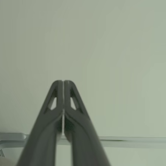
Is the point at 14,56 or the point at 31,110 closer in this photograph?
the point at 14,56

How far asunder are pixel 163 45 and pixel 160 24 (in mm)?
70

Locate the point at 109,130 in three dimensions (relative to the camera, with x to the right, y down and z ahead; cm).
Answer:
(11.3, 21.0, 84.0)

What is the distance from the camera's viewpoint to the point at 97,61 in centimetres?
64.2

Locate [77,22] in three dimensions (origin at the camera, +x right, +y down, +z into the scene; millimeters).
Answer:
(-16, -186, 565)

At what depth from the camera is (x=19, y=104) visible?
758 mm

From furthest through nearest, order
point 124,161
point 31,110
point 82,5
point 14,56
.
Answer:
point 124,161, point 31,110, point 14,56, point 82,5

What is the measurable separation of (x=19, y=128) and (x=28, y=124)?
5.7 centimetres

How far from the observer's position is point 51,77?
67.5cm

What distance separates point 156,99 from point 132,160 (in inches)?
14.69

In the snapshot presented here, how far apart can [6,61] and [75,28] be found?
0.918ft

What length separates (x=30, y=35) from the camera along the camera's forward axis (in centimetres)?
58.3

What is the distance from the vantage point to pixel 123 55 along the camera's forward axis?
2.060ft

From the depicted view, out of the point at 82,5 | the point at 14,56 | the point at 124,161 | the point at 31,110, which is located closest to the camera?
the point at 82,5

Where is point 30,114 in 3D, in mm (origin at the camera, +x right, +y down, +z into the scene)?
(-231, 138, 789)

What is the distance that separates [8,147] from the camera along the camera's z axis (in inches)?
35.25

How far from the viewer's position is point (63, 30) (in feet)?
1.897

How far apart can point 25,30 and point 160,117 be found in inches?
24.09

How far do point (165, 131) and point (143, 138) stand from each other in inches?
3.80

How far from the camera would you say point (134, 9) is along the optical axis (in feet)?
1.771

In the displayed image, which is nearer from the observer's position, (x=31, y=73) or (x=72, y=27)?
(x=72, y=27)

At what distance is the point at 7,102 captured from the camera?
74.8cm
